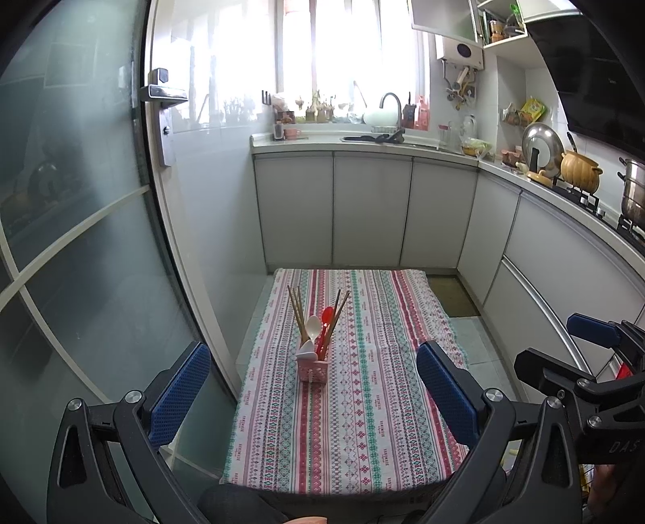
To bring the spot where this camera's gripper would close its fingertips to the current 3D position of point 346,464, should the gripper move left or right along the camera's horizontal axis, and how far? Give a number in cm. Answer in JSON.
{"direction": "right", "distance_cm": 6.5}

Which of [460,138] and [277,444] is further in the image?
[460,138]

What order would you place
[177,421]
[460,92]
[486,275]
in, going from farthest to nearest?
[460,92]
[486,275]
[177,421]

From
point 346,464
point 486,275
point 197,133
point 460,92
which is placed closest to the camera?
point 346,464

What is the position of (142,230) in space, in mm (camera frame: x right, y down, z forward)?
(-271, -66, 316)

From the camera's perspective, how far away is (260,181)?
3.996 ft

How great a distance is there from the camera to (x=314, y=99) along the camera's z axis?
57.09 inches

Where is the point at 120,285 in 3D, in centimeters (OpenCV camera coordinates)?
(-27.7, 1.8, 27.3)

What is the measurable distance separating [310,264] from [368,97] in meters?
1.297

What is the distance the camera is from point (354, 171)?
1.162m

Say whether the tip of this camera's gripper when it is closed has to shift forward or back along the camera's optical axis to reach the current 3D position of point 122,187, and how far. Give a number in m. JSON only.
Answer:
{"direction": "forward", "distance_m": 0.124}

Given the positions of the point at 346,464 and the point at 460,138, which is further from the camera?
the point at 460,138

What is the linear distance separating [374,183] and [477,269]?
748 mm

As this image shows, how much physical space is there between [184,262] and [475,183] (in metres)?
1.426

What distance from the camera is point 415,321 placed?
74.9 cm

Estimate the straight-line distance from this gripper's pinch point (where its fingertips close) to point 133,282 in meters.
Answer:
0.326

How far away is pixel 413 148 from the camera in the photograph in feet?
3.459

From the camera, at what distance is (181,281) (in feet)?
1.364

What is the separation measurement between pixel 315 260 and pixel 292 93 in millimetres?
1224

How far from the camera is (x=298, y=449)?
1.417 feet

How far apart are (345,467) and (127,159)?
0.671 meters

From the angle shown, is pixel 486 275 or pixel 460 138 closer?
pixel 486 275

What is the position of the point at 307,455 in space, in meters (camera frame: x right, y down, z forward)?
(-0.015, 0.388, 0.421)

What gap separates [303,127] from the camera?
1.530 meters

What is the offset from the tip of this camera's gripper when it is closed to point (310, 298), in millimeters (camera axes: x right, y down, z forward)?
(-16, 54, 733)

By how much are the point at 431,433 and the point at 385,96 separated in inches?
63.16

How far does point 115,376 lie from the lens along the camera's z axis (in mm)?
242
